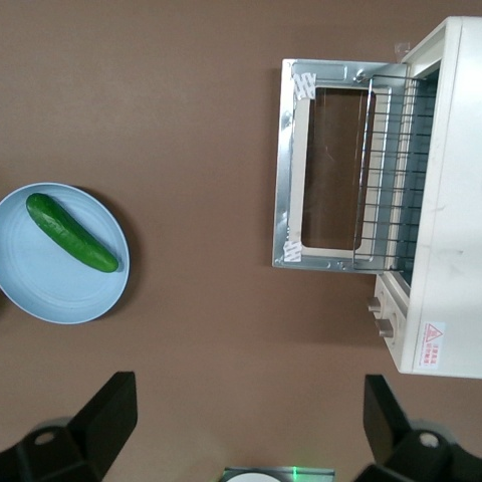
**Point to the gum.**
I'd need a view that shows the gum, and this one doesn't.

